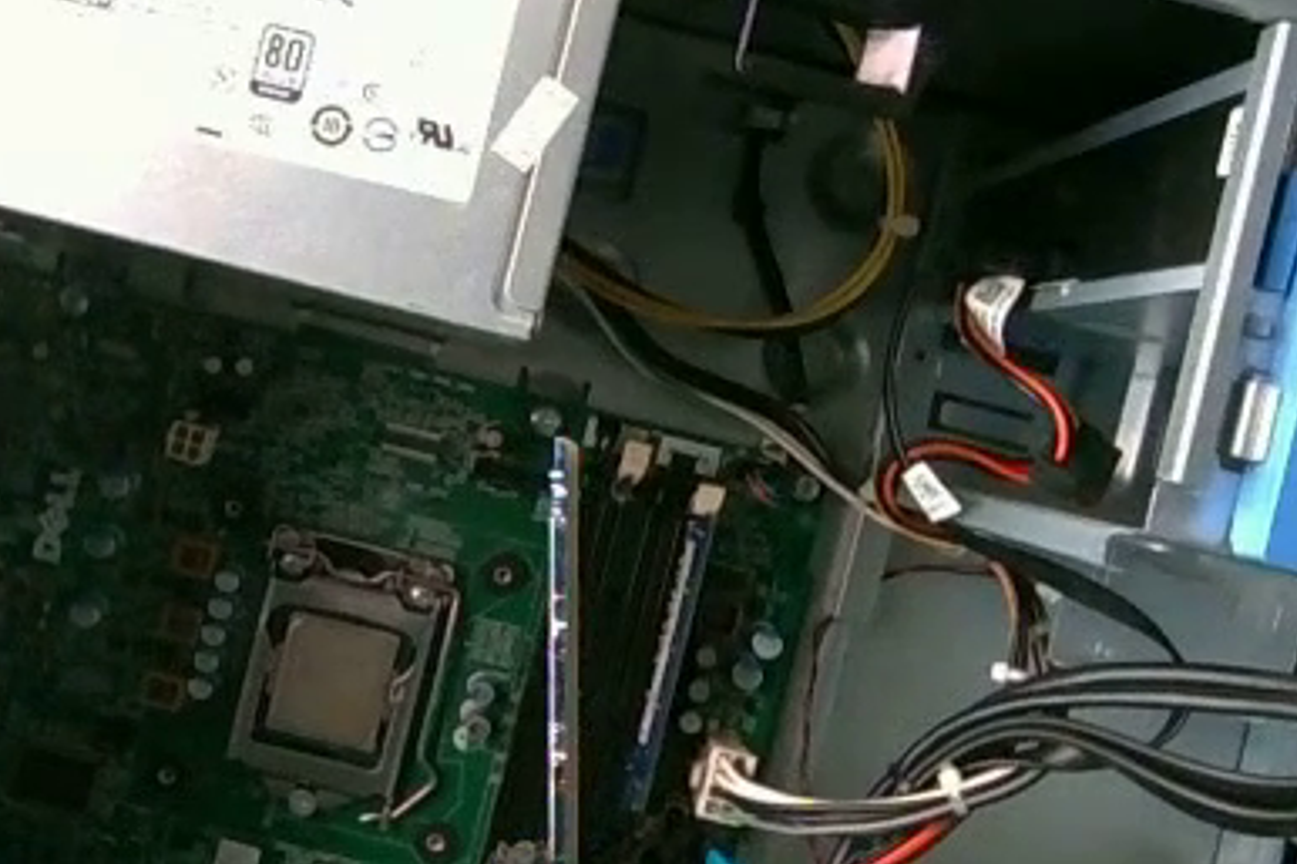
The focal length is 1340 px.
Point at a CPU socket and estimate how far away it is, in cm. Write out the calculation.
Position in the image: (361, 616)
Opposite edges: (316, 788), (370, 546)
Size in the image = sqrt((370 - 316)**2 + (788 - 546)**2) = 248 px
True size ~ 6.6 cm
Distance from the camera = focal length * true size / size in the image = 1340 * 6.6 / 248 = 35.7 cm
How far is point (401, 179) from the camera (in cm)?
21.9
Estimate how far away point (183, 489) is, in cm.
35.9
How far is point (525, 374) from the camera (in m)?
0.368
